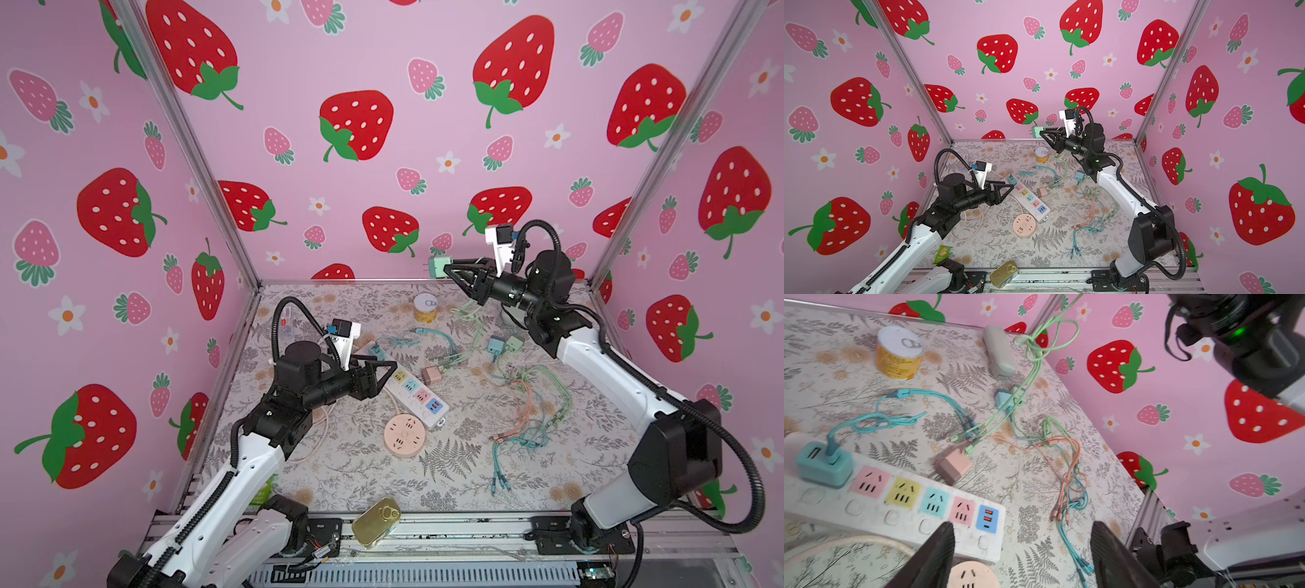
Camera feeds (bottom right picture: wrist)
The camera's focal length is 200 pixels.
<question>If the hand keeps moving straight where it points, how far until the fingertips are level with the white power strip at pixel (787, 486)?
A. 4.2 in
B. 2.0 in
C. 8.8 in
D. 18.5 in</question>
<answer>A</answer>
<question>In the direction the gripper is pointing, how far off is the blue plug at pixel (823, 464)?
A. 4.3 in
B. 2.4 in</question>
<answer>A</answer>
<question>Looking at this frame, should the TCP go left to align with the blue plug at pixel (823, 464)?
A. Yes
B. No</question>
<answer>A</answer>
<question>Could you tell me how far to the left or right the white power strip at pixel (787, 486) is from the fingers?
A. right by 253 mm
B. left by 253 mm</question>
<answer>B</answer>
